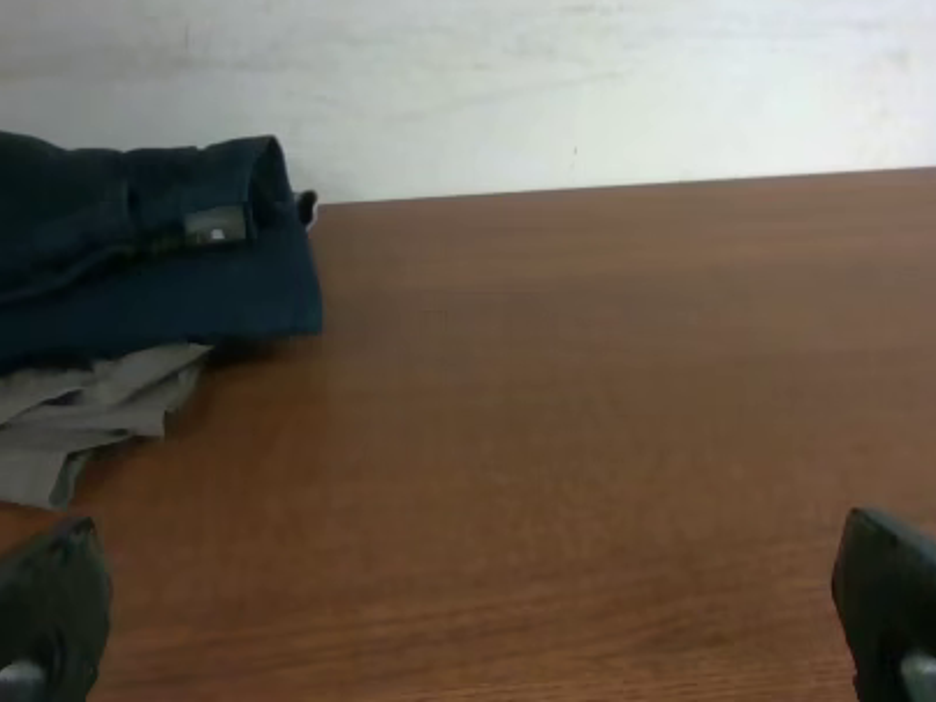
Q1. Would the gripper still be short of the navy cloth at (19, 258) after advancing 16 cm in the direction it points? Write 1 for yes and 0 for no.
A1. 1

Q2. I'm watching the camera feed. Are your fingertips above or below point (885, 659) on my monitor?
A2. above

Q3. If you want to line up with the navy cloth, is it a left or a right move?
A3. left

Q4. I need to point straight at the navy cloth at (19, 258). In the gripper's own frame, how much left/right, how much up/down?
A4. 22.6 cm to the left, 7.7 cm down

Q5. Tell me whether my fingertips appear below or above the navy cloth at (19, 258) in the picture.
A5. below

